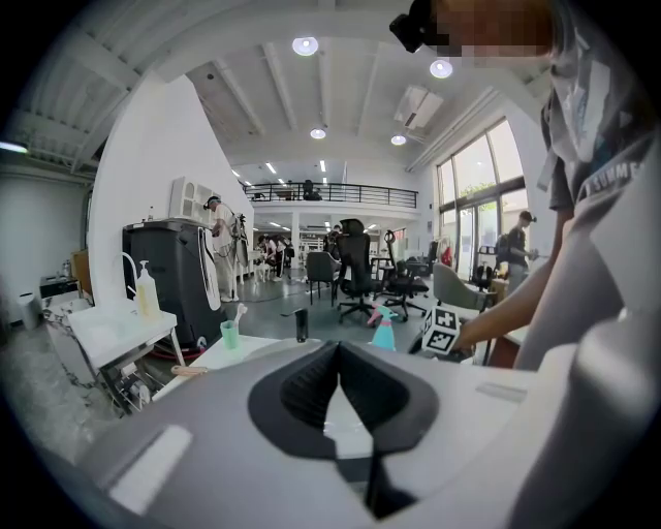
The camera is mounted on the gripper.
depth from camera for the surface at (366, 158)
~581 centimetres
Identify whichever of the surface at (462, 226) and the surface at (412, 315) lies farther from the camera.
the surface at (462, 226)
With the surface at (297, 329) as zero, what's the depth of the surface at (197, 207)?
~152 centimetres
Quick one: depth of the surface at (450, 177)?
~457 centimetres
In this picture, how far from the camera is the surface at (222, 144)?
~510 centimetres
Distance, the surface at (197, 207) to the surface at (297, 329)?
~292 centimetres
